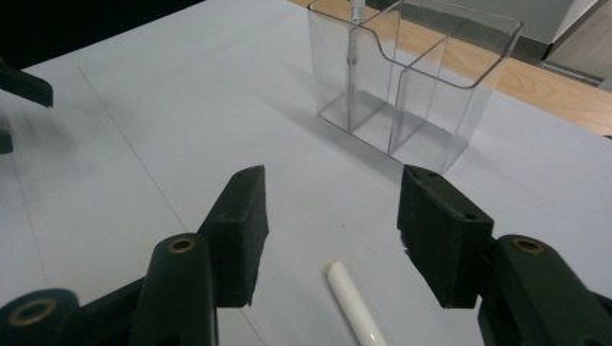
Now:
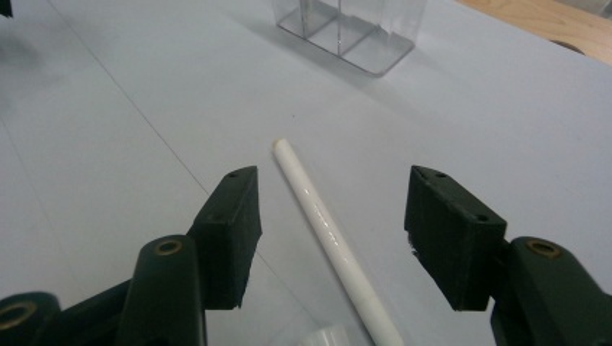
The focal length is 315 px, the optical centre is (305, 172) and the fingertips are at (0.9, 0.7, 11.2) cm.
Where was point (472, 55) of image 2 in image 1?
[532, 155]
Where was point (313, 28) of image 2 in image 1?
[358, 120]
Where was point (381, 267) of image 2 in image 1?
out of view
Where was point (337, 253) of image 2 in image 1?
out of view
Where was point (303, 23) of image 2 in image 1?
[349, 115]
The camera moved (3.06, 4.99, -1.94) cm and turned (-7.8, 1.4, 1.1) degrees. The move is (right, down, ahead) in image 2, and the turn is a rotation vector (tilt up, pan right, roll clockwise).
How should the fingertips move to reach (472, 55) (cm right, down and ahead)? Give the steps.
Match in image 1: (532, 155)
Lens distortion: small
Corrected for the turn = (532, 155) rotated by (7.8, -1.4, -1.1) degrees = (524, 108)
Disparity in y = 108 - 55 = 53 px
Pixels from centre = 108 - 172 = -64 px
Depth = (focal length · move down - pixels from centre · move ahead) / disparity = (315 · 4.99 - (-64) · (-1.94)) / 53 = (1571.85 - 124.16) / 53 = 1447.69 / 53 = 27.3 cm
Right of the camera ≈ 14.6 cm
Down from the camera ≈ -10.3 cm
Offset = (right, down, depth) - fingertips = (14.6, -10.3, 27.3) - (0.9, 0.7, 11.2) = (13.7, -11.0, 16.1) cm
Is that point where the fingertips would close? no
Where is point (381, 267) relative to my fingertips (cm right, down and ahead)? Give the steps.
Match in image 1: out of view, so can't triangulate
Depth ≈ 18.0 cm
Right of the camera = (x - centre x) · depth / focal length = (381 - 305) · 18.0 / 315 = 4.3 cm
Down from the camera = (y - centre y) · depth / focal length = (267 - 172) · 18.0 / 315 = 5.4 cm
Offset = (right, down, depth) - fingertips = (4.3, 5.4, 18.0) - (0.9, 0.7, 11.2) = (3.4, 4.7, 6.8) cm
Is that point where the fingertips would close? no
